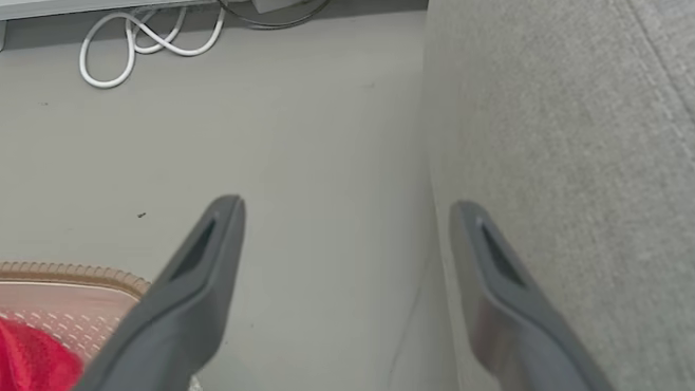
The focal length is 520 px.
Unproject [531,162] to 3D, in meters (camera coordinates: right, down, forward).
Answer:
(0.065, -0.012, 0.182)

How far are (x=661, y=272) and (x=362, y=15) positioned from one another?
659mm

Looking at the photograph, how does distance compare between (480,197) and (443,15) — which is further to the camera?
(443,15)

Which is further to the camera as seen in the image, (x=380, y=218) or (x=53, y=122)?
(x=53, y=122)

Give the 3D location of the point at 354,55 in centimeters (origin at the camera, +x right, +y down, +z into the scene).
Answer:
(0.8, -18.4, 67.1)

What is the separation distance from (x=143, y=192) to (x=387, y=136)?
274 millimetres

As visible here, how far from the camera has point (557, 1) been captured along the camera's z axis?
190 millimetres

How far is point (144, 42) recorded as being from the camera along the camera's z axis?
0.71m

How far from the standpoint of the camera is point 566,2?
0.606ft

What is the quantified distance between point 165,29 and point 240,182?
31.3 cm

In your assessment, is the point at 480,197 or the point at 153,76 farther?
the point at 153,76

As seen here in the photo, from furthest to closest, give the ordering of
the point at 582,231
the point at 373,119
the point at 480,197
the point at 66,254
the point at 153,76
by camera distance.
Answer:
the point at 153,76 > the point at 373,119 > the point at 66,254 > the point at 480,197 > the point at 582,231

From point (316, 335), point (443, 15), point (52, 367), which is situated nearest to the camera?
point (443, 15)

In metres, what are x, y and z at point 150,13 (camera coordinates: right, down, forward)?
(-0.286, -0.265, 0.739)

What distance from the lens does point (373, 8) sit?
2.386ft

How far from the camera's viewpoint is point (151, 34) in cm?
70.7

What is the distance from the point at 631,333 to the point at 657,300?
11 millimetres

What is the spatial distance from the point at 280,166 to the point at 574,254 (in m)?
0.44

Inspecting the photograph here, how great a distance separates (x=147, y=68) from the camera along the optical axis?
68.1 centimetres

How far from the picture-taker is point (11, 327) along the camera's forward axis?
343mm

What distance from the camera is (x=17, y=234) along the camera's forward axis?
534 mm

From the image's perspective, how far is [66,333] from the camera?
355 millimetres

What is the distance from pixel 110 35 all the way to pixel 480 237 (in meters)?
0.78
